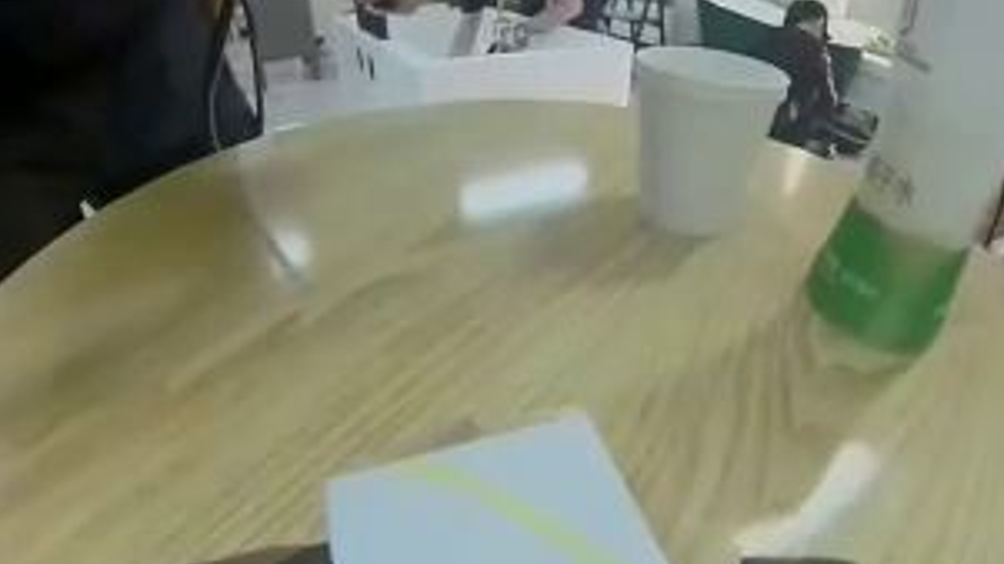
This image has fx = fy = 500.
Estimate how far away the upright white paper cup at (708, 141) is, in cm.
24.0
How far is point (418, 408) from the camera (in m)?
0.169
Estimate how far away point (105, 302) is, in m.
0.207
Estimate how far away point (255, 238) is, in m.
0.252
